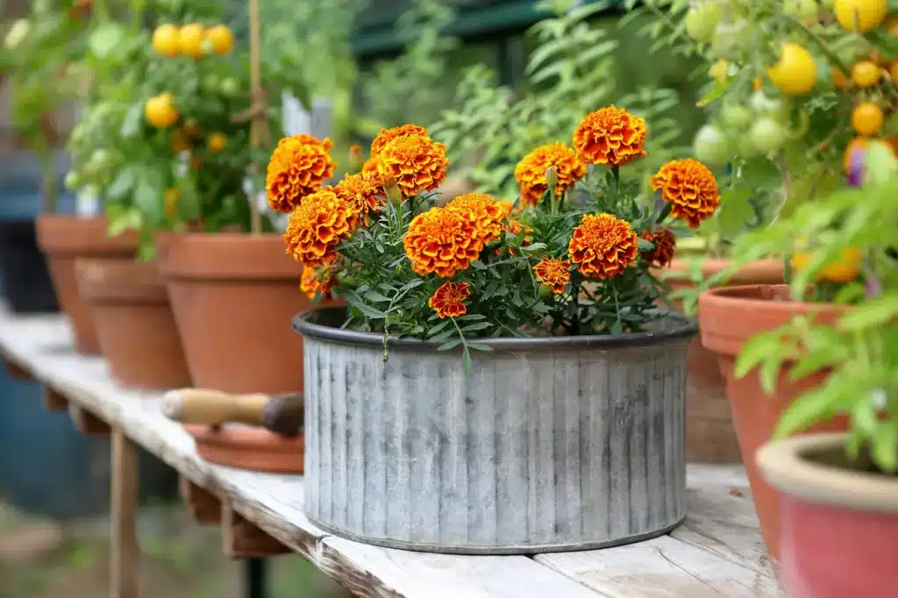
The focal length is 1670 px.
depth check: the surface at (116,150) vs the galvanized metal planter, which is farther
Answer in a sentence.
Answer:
Ranking the surface at (116,150) and the galvanized metal planter by depth, the farther comes out as the surface at (116,150).
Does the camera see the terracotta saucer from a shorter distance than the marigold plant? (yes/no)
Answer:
no
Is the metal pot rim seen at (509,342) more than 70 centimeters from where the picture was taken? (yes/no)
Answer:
yes
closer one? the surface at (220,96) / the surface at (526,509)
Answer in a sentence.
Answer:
Of the surface at (220,96) and the surface at (526,509), the lower depth value goes to the surface at (526,509).
